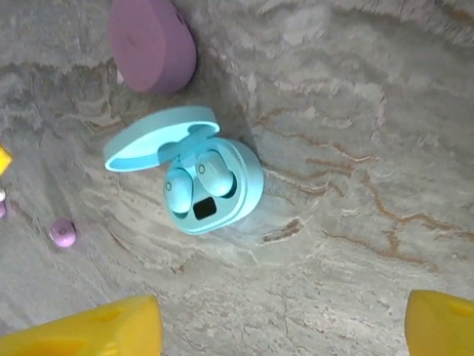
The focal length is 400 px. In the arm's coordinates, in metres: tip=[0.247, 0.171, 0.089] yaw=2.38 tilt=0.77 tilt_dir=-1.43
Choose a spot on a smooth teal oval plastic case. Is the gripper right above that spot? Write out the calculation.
Smooth teal oval plastic case: pixel (173, 134)
Where the gripper would land: (402, 251)
Error right in the picture ≈ -0.083 m
Error up in the picture ≈ 0.048 m
Picture right, in the arm's axes = (cos(yaw), sin(yaw)) = (cos(2.38), sin(2.38)) = (-0.724, 0.690)
Picture up, in the arm's axes = (-sin(yaw), cos(yaw)) = (-0.690, -0.724)
Move = error right · picture right + error up · picture up = -0.083 · (-0.724, 0.690) + 0.048 · (-0.690, -0.724) = (0.027, -0.092) m
Target = tip + move = (0.247, 0.171) + (0.027, -0.092) = (0.274, 0.079) m
Distance to move = √(0.027² + (-0.092)²) = 0.096 m
Lined up (within 0.02 m)? 0.096 ≥ 0.02, so no
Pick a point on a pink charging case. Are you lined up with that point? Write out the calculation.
Pink charging case: pixel (151, 41)
Where the gripper would land: (402, 251)
Error right in the picture ≈ -0.110 m
Error up in the picture ≈ 0.095 m
Picture right, in the arm's axes = (cos(yaw), sin(yaw)) = (cos(2.38), sin(2.38)) = (-0.724, 0.690)
Picture up, in the arm's axes = (-sin(yaw), cos(yaw)) = (-0.690, -0.724)
Move = error right · picture right + error up · picture up = -0.110 · (-0.724, 0.690) + 0.095 · (-0.690, -0.724) = (0.014, -0.145) m
Target = tip + move = (0.247, 0.171) + (0.014, -0.145) = (0.261, 0.026) m
Distance to move = √(0.014² + (-0.145)²) = 0.146 m
Lined up (within 0.02 m)? 0.146 ≥ 0.02, so no
